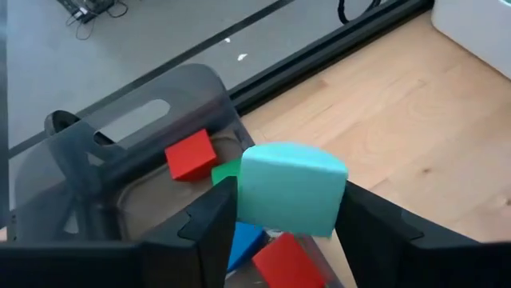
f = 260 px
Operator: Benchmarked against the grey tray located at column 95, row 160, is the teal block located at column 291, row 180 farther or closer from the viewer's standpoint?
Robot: closer
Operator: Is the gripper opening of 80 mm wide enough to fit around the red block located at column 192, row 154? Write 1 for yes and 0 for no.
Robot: 1
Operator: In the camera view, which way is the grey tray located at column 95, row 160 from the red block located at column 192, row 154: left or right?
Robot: left
